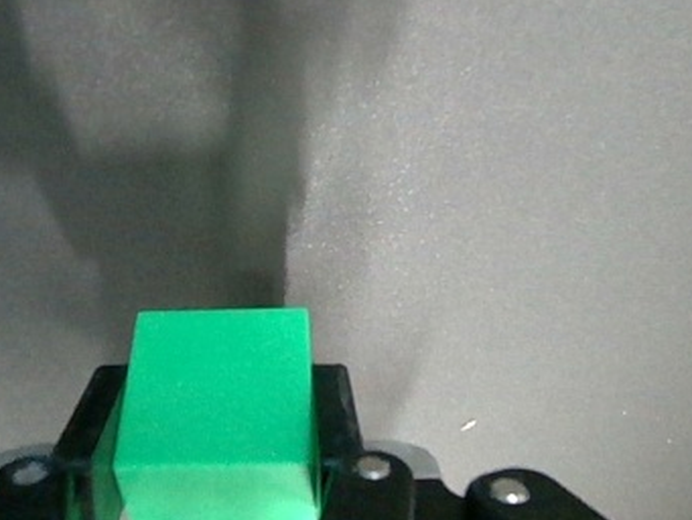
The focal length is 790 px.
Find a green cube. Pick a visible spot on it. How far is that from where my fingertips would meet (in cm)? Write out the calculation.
Where the fingertips would meet: at (222, 444), depth ≈ 16.4 cm
Green cube: at (214, 464), depth ≈ 12.9 cm
Ahead = object depth - fingertip depth = 12.9 - 16.4 = -3.5 cm
Right of the fingertips ≈ 0.1 cm
Down from the fingertips ≈ -1.0 cm
Distance = √(ahead² + right² + down²) = √((-3.5)² + 0.1² + (-1.0)²) = 3.6 cm
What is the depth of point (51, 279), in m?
0.178
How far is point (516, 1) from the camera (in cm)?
14.2
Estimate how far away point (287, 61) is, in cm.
14.7
